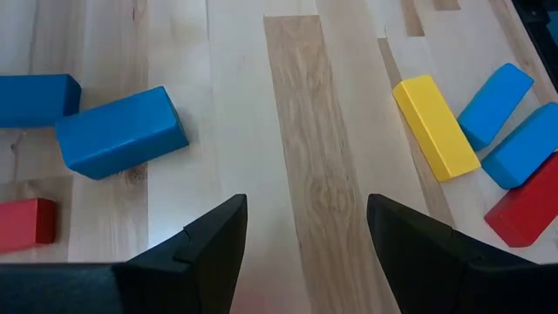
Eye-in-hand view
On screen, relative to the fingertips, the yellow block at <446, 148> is higher.
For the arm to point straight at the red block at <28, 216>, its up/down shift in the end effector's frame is 23mm down.
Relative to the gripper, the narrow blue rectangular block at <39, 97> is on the left.
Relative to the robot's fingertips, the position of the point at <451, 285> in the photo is lower.
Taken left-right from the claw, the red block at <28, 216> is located 144mm left.
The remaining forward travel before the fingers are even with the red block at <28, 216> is 31mm.
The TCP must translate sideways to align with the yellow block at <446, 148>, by 98mm right.
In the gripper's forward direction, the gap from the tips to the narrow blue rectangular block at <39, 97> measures 74mm.
